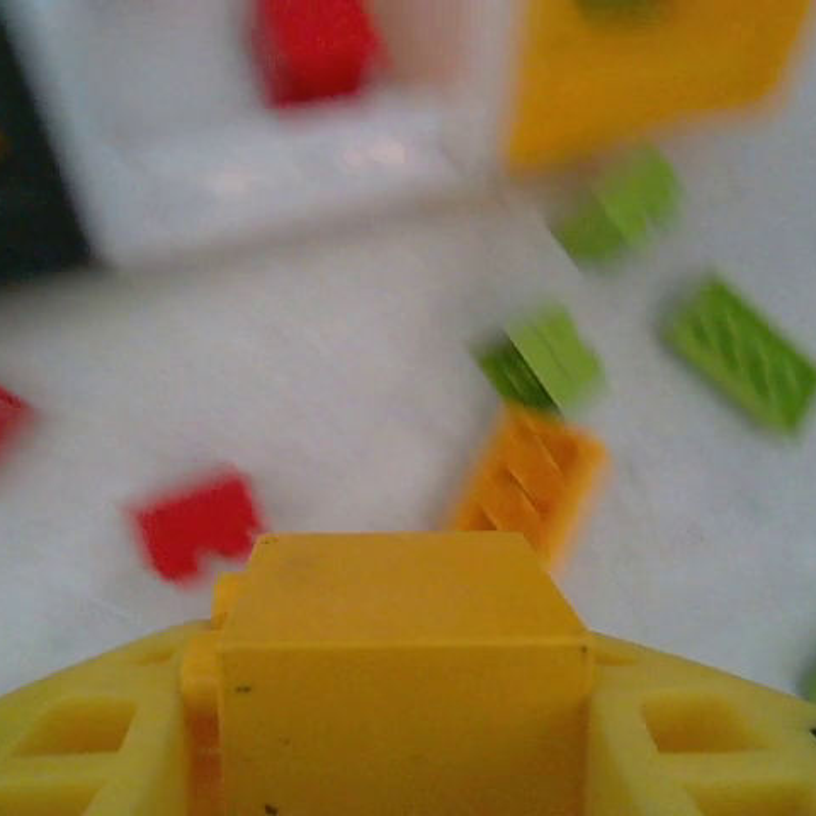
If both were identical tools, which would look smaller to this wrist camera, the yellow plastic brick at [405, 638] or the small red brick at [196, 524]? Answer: The small red brick
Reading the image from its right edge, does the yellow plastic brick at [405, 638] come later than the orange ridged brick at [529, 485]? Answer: Yes
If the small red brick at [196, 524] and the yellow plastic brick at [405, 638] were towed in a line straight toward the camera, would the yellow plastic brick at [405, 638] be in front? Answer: Yes
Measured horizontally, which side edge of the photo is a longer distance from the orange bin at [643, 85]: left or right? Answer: Left
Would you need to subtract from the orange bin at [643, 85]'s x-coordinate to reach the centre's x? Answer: Yes
